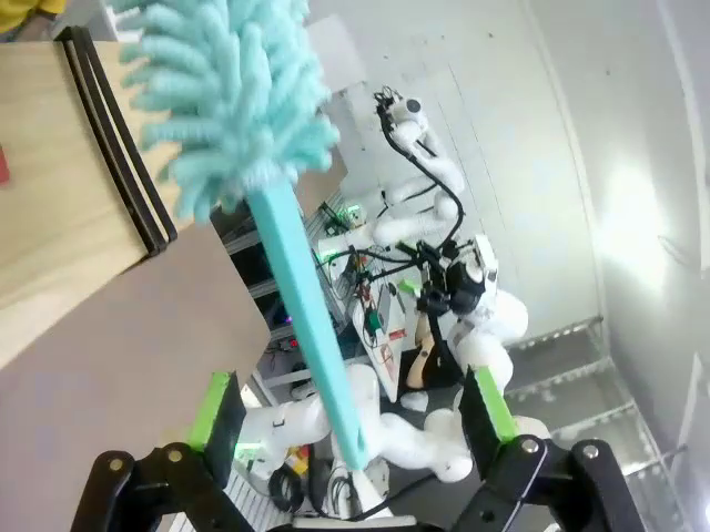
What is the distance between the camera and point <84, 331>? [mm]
566 mm, roughly.
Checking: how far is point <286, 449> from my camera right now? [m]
Maybe 1.029 m.
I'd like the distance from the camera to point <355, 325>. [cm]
Close to 240.4 cm.
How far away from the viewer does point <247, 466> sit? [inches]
Point <247, 466> sits about 38.5 in away.
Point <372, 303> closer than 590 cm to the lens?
yes
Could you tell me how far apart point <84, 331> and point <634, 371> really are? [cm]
I get 475.5 cm.
